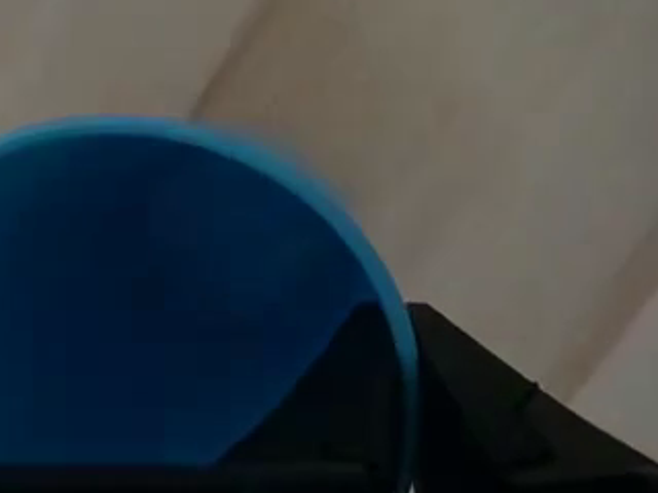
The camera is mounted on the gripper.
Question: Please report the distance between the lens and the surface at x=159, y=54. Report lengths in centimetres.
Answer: 17.4 cm

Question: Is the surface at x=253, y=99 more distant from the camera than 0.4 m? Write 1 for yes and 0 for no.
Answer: 0

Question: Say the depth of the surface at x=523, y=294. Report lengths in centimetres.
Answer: 19.2 cm

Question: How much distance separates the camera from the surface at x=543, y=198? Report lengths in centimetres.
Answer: 18.5 cm

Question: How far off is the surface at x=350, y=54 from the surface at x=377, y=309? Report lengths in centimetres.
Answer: 9.4 cm

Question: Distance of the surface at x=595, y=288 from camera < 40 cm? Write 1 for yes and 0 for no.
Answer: 1

